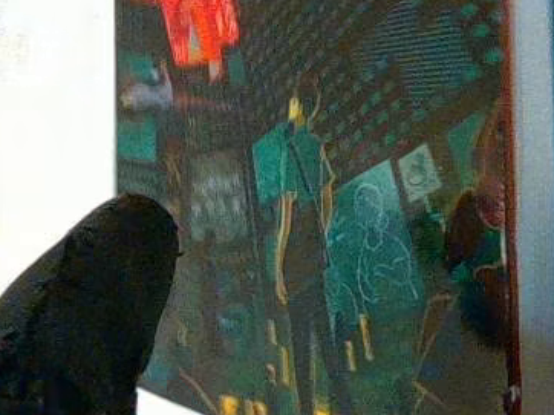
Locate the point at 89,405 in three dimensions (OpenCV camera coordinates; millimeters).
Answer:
(-20, 21, 70)

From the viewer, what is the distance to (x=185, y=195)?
18.1cm

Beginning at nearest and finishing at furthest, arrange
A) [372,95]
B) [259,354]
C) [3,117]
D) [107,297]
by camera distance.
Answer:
1. [107,297]
2. [372,95]
3. [259,354]
4. [3,117]

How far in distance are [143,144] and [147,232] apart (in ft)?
0.378

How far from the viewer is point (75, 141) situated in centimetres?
31.1

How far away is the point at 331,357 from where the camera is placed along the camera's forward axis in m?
0.130

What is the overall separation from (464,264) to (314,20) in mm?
61

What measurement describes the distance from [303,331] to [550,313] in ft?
0.196

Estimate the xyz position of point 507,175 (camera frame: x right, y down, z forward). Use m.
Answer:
(0.034, -0.005, 0.087)

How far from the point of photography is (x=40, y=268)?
7.6cm

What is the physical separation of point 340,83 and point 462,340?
54 mm

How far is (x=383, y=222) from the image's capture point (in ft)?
0.367

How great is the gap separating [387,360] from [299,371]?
32mm

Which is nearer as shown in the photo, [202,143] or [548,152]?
[548,152]

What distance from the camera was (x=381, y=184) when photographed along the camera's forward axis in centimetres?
11.1

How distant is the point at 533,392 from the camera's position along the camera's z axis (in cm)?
9.2

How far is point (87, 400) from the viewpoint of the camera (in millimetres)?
70

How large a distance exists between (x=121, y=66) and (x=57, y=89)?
5.19 inches

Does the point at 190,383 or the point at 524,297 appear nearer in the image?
the point at 524,297

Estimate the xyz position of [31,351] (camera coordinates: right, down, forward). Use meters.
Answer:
(-0.024, 0.014, 0.065)

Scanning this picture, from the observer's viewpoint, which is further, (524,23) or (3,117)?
(3,117)

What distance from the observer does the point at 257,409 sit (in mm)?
158

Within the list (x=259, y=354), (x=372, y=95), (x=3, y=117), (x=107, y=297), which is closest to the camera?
(x=107, y=297)
